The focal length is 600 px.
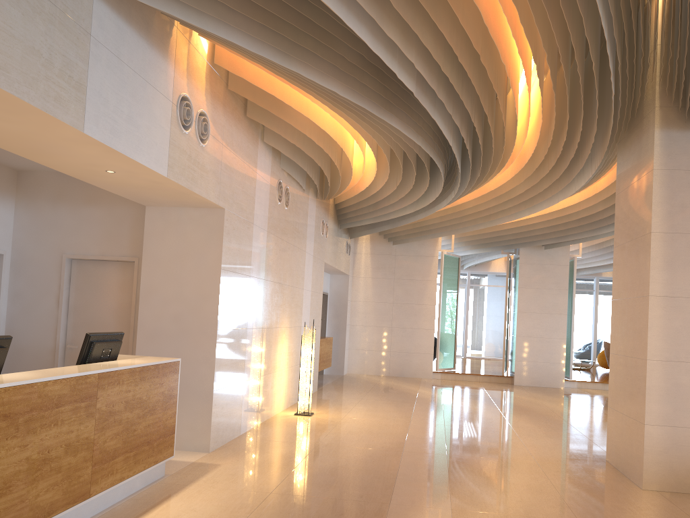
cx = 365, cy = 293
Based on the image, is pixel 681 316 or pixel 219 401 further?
pixel 219 401

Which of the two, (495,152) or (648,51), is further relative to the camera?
(495,152)

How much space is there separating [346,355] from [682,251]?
1083cm

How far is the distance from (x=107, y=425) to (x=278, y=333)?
4.61 m

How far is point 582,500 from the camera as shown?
5312 millimetres

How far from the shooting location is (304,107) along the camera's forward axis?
23.7ft

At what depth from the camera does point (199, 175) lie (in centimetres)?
569

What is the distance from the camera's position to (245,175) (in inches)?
277

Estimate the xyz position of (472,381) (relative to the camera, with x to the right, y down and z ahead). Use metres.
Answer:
(2.81, 2.31, 15.71)

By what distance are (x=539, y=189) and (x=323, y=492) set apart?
21.0ft

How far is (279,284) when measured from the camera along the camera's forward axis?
880cm

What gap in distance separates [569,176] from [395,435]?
4.38m

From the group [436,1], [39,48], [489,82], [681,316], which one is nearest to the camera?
[39,48]

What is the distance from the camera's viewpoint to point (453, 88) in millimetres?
6011

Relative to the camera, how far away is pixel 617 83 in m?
6.30

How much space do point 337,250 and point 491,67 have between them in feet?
26.9

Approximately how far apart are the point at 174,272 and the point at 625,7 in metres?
4.84

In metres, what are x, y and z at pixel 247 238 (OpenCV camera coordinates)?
(-1.43, -0.66, 7.22)

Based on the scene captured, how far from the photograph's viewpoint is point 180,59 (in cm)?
519

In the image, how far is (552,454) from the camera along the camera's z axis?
7173 mm

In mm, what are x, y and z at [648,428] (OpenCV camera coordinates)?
(2739, 1307, 5787)

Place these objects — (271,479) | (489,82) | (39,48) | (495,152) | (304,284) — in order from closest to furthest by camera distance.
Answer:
(39,48)
(271,479)
(489,82)
(495,152)
(304,284)

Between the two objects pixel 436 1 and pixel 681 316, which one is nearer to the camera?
pixel 436 1
